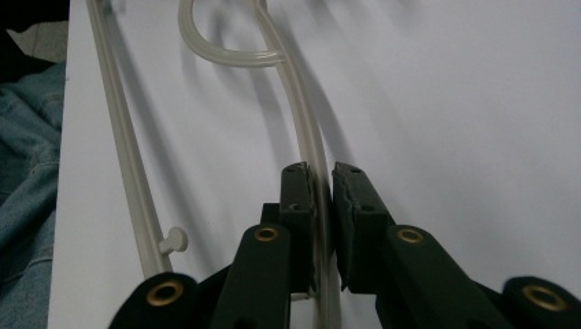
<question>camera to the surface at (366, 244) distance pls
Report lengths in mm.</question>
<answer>72</answer>
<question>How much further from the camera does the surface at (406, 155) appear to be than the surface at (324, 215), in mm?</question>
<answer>53</answer>
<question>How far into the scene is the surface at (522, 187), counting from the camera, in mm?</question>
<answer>130</answer>
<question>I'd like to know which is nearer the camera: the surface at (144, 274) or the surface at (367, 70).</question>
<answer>surface at (144, 274)</answer>
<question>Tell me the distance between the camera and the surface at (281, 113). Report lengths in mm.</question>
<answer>169</answer>
